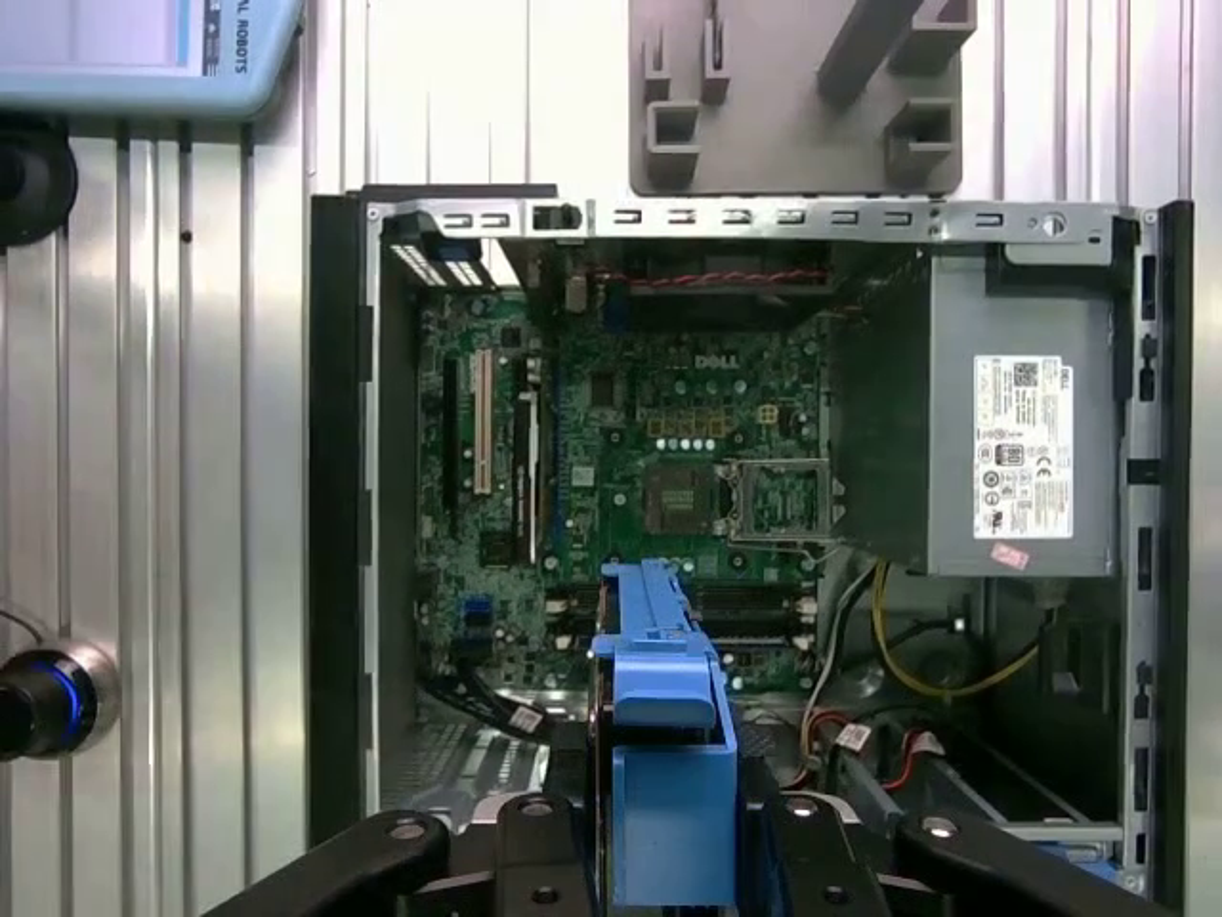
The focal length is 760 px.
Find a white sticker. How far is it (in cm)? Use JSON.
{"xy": [1024, 392], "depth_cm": 32.0}
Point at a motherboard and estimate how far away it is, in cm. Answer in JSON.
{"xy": [587, 444], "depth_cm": 46.2}
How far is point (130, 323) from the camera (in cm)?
48.3
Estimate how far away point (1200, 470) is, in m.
0.305
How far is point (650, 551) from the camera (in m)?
0.462
